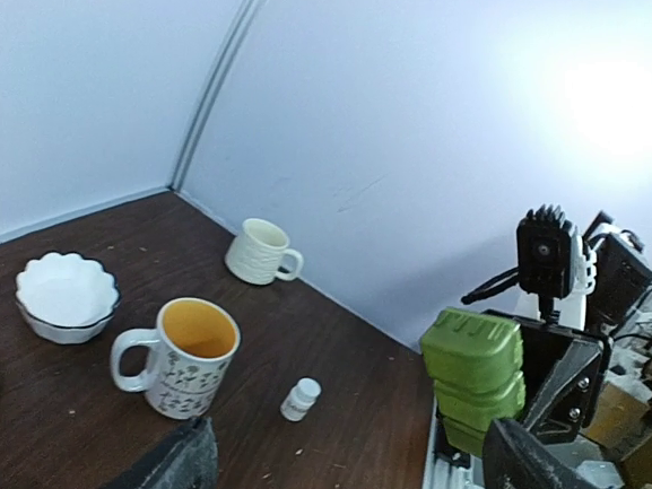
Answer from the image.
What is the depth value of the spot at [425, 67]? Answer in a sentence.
Seen from the camera, the spot at [425, 67] lies at a depth of 64.9 cm.

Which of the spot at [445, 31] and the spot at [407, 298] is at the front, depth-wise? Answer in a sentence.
Measured from the camera, the closer of the spot at [445, 31] and the spot at [407, 298] is the spot at [445, 31].

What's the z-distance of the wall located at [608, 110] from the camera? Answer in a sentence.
From where the picture was taken, the wall located at [608, 110] is about 55.4 cm away.

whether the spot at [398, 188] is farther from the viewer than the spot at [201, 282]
yes

